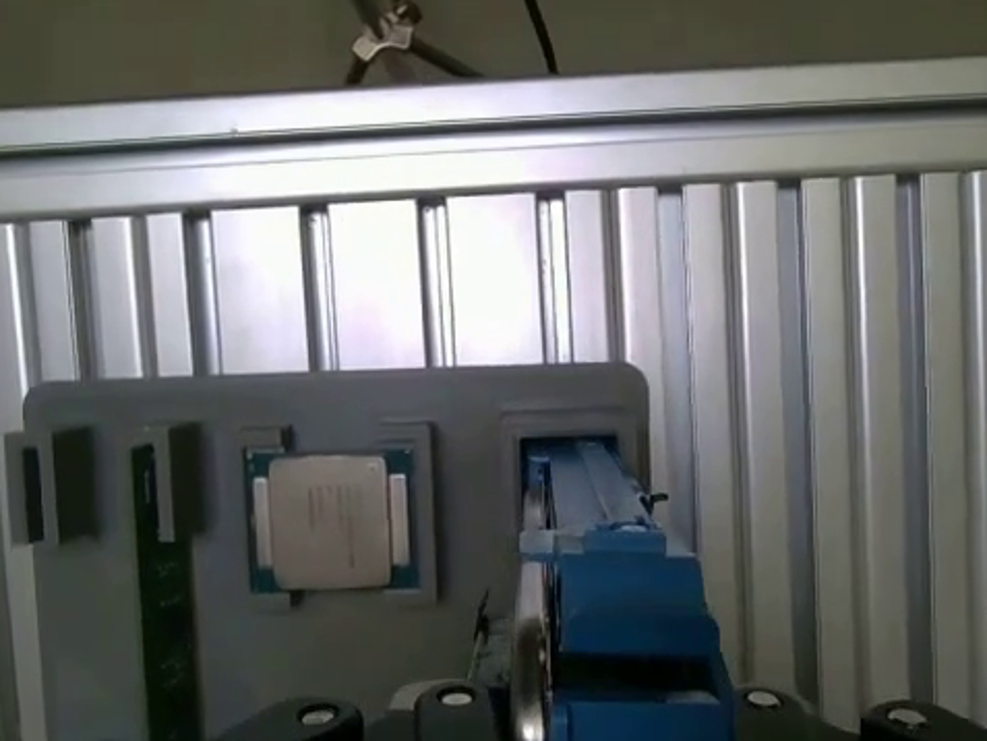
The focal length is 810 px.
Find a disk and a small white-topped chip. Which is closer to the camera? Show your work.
Disk: pixel (615, 615), depth ≈ 10.1 cm
Small white-topped chip: pixel (332, 522), depth ≈ 25.3 cm
Compare the depths: 10.1 < 25.3
Answer: disk
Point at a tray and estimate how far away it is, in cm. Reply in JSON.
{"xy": [483, 410], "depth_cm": 26.5}
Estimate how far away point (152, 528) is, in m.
0.247
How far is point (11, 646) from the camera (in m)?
0.278
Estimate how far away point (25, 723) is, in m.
0.278
